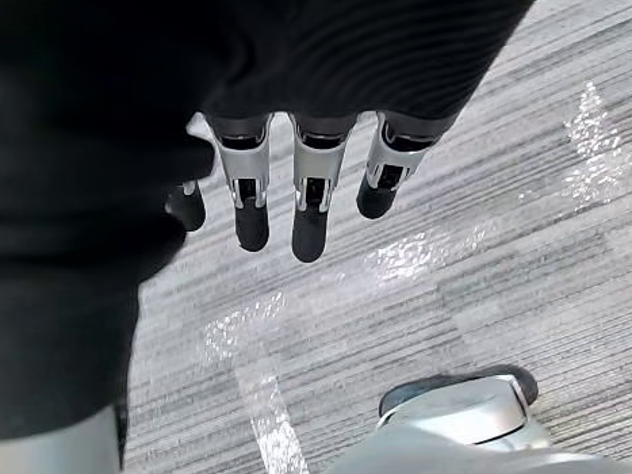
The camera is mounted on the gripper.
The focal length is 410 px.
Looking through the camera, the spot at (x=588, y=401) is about 0.487 meters away.
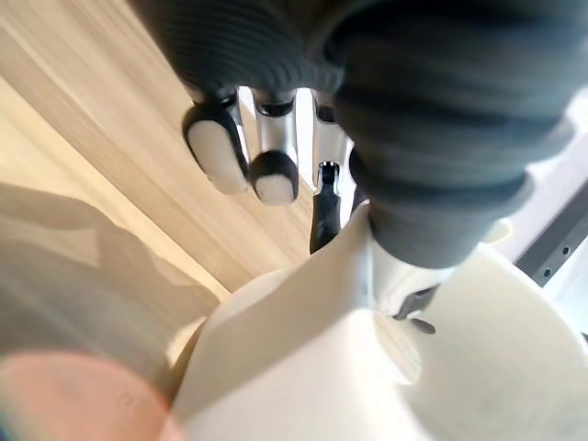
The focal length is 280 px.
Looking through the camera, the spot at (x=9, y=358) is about 0.067 meters away.
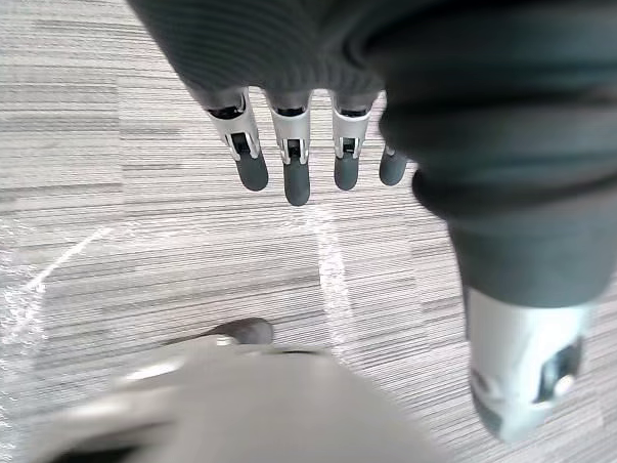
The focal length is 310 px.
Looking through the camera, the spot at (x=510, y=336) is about 0.064 meters away.
